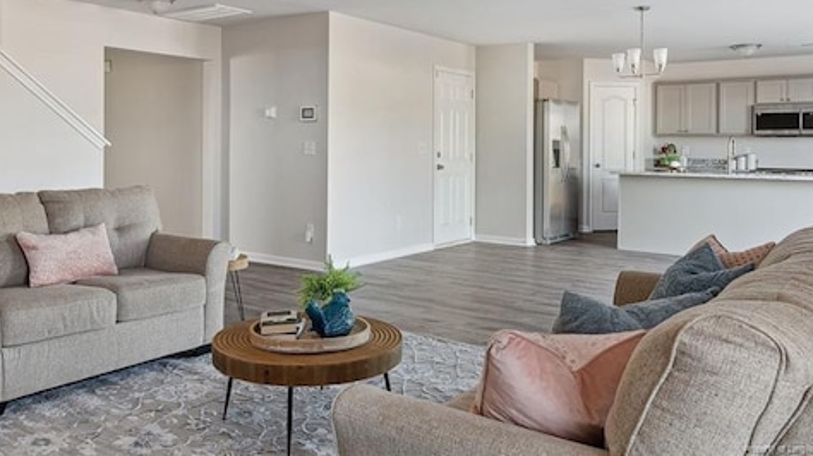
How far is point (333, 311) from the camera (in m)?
2.65
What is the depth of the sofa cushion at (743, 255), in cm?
239.3
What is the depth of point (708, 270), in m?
2.18
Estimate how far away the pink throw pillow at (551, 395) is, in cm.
133.1
